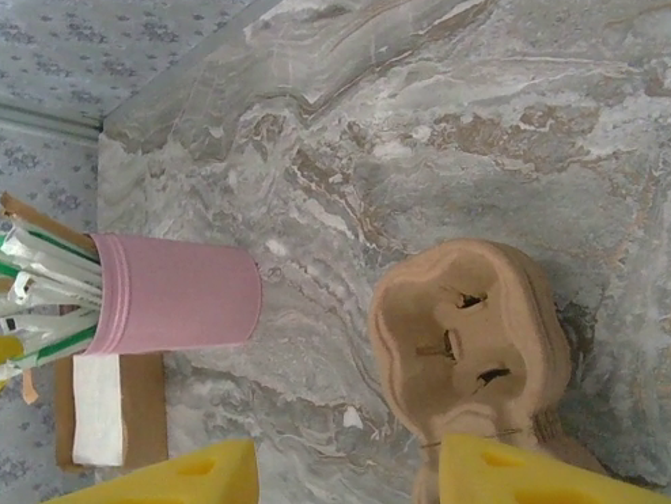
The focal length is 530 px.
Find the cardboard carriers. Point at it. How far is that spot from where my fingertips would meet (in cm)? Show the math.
Where the fingertips would meet: at (348, 461), depth ≈ 9.3 cm
Cardboard carriers: at (470, 321), depth ≈ 33.0 cm
Ahead = object depth - fingertip depth = 33.0 - 9.3 = 23.7 cm
Right of the fingertips ≈ 7.8 cm
Down from the fingertips ≈ 0.3 cm
Distance = √(ahead² + right² + down²) = √(23.7² + 7.8² + 0.3²) = 25.0 cm
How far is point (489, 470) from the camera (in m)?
0.075
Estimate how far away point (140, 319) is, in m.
0.442
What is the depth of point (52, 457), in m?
0.792
